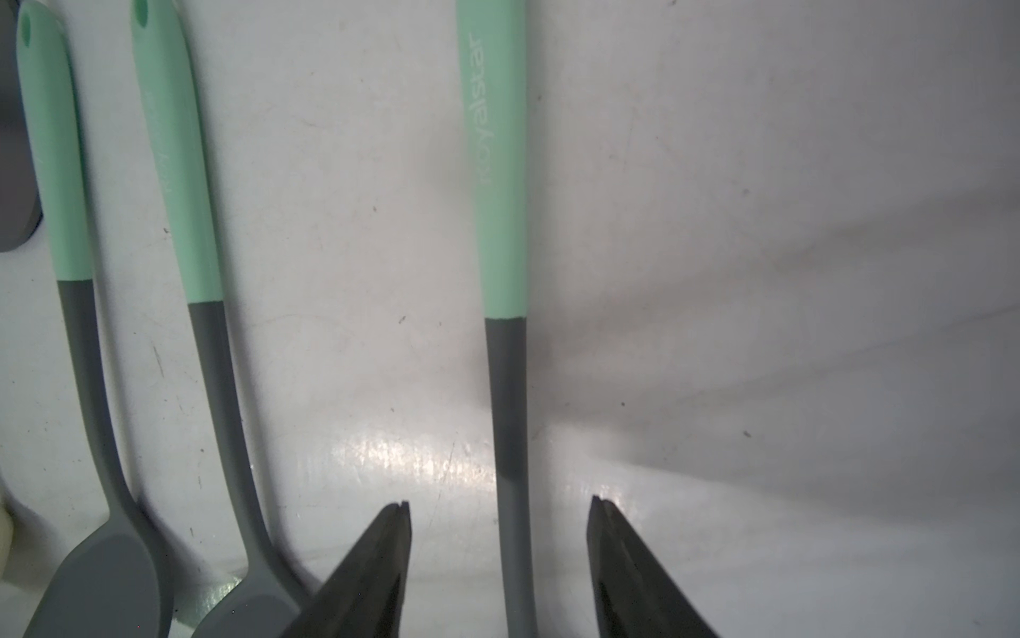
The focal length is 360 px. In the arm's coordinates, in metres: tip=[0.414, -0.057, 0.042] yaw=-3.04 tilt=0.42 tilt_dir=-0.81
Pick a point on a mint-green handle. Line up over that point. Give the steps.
Mint-green handle: pixel (501, 56)
Spot straight below the gripper: (514, 481)
Gap right in the picture ~ -0.003 m
Gap up in the picture ~ 0.113 m
Picture right, in the arm's axes = (cos(yaw), sin(yaw)) = (cos(-3.04), sin(-3.04)) = (-0.995, -0.101)
Picture up, in the arm's axes = (-sin(yaw), cos(yaw)) = (0.101, -0.995)
Move = gap right * picture right + gap up * picture up = -0.003 * (-0.995, -0.101) + 0.113 * (0.101, -0.995) = (0.014, -0.112) m
New position = tip + move = (0.414, -0.057) + (0.014, -0.112) = (0.428, -0.169) m
Distance to move = sqrt(0.014**2 + (-0.112)**2) = 0.113 m
Lined up before the move (within 0.02 m)? 0.113 >= 0.02, so no
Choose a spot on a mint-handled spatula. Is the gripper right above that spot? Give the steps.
Mint-handled spatula: pixel (260, 607)
Spot straight below the gripper: (514, 481)
Gap right in the picture ~ -0.119 m
Gap up in the picture ~ -0.082 m
Picture right, in the arm's axes = (cos(yaw), sin(yaw)) = (cos(-3.04), sin(-3.04)) = (-0.995, -0.101)
Picture up, in the arm's axes = (-sin(yaw), cos(yaw)) = (0.101, -0.995)
Move = gap right * picture right + gap up * picture up = -0.119 * (-0.995, -0.101) + (-0.082) * (0.101, -0.995) = (0.110, 0.094) m
New position = tip + move = (0.414, -0.057) + (0.110, 0.094) = (0.524, 0.037) m
Distance to move = sqrt(0.110**2 + 0.094**2) = 0.145 m
Lined up (within 0.02 m)? 0.145 >= 0.02, so no
